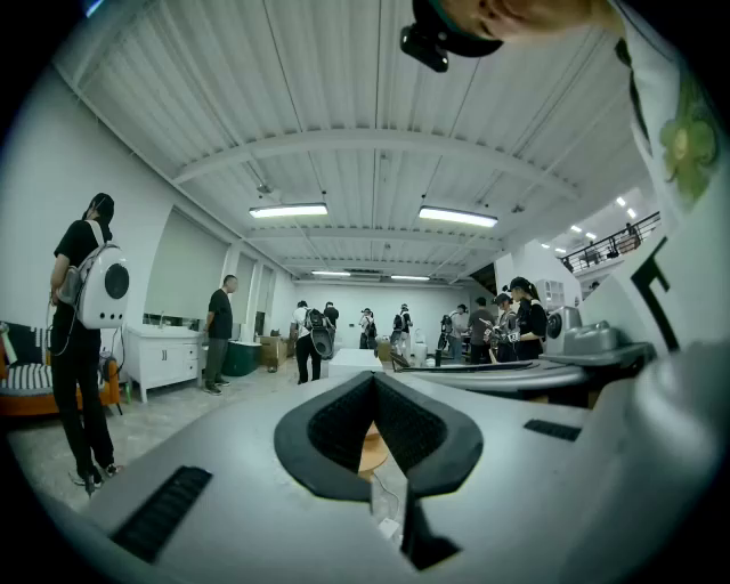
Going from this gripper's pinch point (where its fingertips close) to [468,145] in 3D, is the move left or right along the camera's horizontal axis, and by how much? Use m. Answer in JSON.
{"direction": "right", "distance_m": 0.964}

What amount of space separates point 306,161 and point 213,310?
7.275 feet

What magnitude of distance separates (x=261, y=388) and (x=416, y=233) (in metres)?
3.795

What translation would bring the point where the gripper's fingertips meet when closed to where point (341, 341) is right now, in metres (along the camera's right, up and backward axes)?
(-0.865, -1.563, -5.040)

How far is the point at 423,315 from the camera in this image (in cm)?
497.9

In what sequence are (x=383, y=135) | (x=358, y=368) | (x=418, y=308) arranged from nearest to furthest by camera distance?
(x=383, y=135), (x=358, y=368), (x=418, y=308)

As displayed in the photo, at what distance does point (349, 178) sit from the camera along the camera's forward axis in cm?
198.6

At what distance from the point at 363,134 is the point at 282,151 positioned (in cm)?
79.8

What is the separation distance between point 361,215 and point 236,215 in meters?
2.351

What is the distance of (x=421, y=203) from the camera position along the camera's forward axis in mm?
2392

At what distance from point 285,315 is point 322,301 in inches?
52.17

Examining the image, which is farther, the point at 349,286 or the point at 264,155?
the point at 349,286

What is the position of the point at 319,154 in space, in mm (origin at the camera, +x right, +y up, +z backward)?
(-557, 1521, -1608)

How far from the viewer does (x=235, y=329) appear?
10.982 feet

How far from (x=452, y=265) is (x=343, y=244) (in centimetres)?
312.6

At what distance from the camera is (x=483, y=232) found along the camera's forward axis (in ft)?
9.539

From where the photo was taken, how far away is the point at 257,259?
156.00 inches

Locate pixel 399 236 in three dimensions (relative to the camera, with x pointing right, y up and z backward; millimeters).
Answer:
(566, 986, -3110)

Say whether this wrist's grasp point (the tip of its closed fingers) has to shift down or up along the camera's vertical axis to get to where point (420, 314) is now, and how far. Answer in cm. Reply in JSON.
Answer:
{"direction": "down", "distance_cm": 68.9}

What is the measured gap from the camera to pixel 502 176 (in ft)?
5.232

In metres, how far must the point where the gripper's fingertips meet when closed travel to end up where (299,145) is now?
1.939

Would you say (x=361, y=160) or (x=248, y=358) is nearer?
(x=361, y=160)

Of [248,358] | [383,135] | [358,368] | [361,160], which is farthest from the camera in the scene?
[248,358]

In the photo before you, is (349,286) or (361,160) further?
(349,286)

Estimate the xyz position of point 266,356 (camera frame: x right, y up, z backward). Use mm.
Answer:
(-2307, -1505, -3380)

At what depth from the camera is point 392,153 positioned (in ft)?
5.218

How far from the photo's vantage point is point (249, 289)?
3.825m
